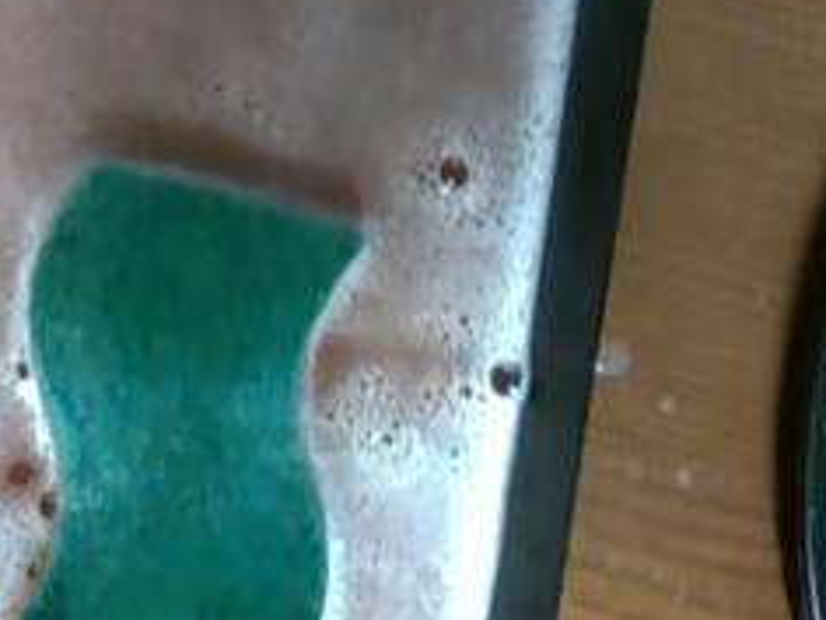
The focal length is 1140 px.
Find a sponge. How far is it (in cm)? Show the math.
Position in the image: (183, 439)
Opposite edges: (50, 423), (304, 449)
Apparent span = sqrt((304 - 50)^2 + (449 - 423)^2) = 255 px
Real span: about 5.8 cm
Distance from the camera = focal length * real span / apparent span = 1140 * 5.8 / 255 = 25.9 cm
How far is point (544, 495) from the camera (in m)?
0.280
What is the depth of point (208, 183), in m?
0.266
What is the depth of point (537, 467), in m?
0.280
